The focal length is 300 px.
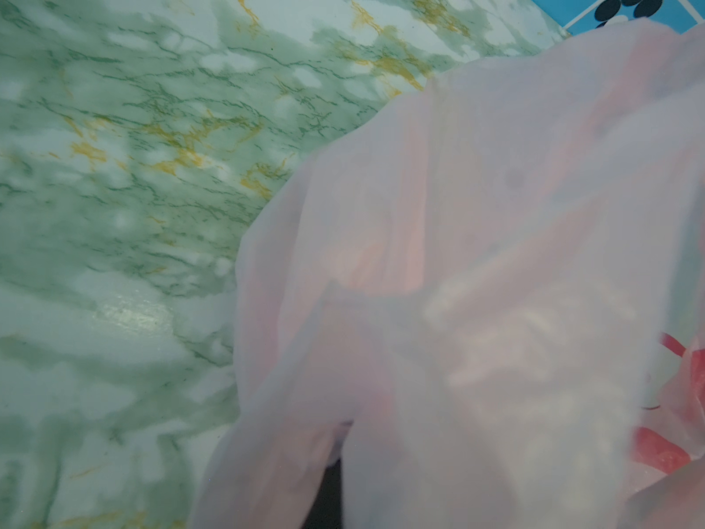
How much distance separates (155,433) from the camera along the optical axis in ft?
0.423

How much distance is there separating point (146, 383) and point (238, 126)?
4.92 inches

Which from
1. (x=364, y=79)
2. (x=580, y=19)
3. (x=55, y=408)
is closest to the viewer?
(x=55, y=408)

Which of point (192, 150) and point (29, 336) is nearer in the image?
point (29, 336)

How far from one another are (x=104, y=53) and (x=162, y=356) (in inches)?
5.52

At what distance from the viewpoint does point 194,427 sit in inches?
5.29

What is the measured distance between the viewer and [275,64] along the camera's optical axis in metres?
0.176

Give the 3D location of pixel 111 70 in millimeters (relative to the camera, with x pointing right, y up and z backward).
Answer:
(-118, 89, -142)

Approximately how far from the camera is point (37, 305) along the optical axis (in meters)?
0.121

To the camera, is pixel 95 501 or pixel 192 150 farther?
pixel 192 150

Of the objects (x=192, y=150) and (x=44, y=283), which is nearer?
(x=44, y=283)

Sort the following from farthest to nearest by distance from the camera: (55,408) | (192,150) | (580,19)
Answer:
(580,19) > (192,150) > (55,408)

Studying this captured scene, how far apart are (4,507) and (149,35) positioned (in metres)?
0.194

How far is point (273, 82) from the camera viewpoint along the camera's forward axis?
17.4cm

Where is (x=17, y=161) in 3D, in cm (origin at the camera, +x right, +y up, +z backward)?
(-13.9, 4.0, -12.4)

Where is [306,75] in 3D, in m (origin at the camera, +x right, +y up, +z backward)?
(-0.030, 0.114, -0.183)

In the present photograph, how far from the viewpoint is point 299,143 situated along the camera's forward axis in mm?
175

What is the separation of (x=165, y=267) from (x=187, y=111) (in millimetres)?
77

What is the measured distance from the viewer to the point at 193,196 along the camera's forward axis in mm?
148

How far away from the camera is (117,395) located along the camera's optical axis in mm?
126

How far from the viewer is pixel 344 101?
7.56 inches

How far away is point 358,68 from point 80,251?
0.186 metres

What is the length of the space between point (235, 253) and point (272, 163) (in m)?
0.052
